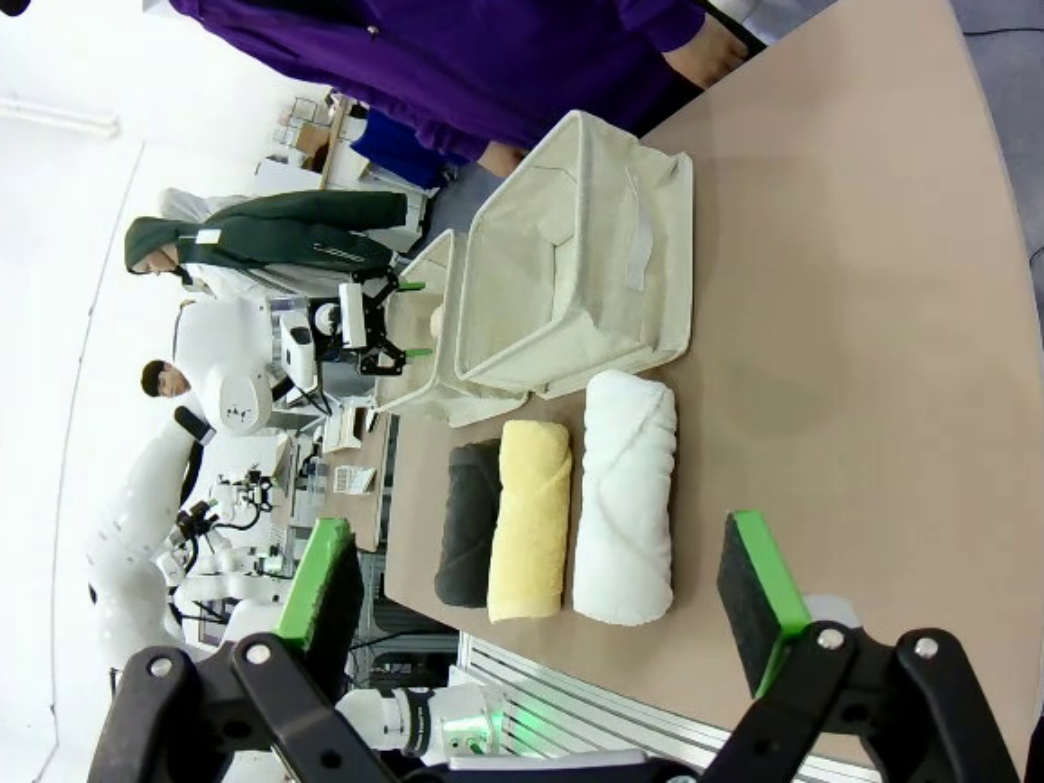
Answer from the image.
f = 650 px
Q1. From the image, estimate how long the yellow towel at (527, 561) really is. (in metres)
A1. roughly 0.209 m

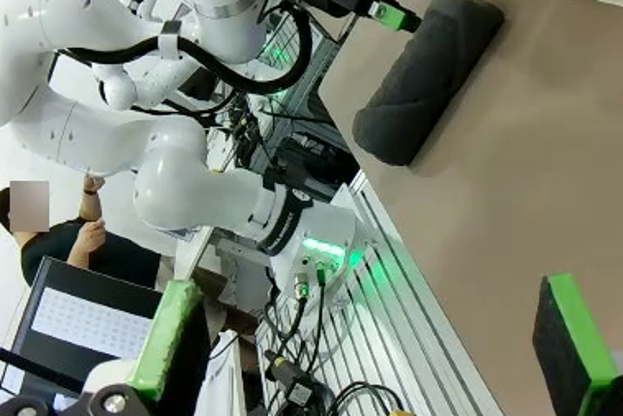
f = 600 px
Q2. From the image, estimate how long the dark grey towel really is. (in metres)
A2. roughly 0.209 m

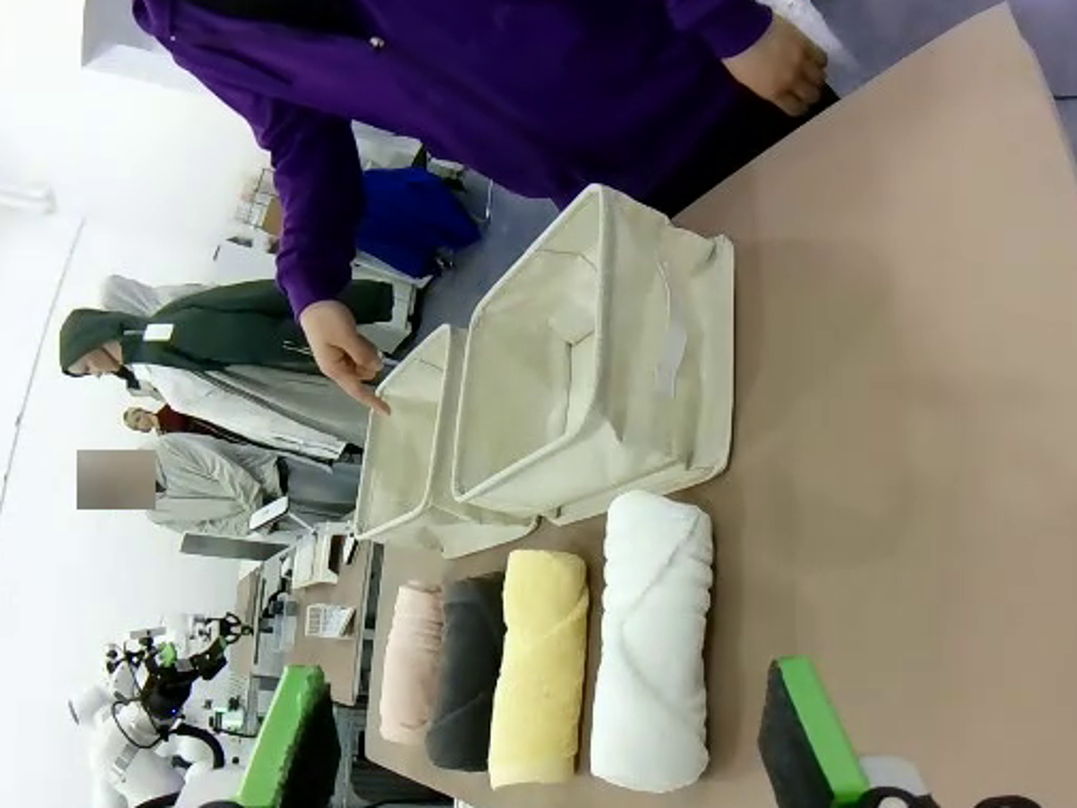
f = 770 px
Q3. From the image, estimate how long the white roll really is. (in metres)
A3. roughly 0.212 m

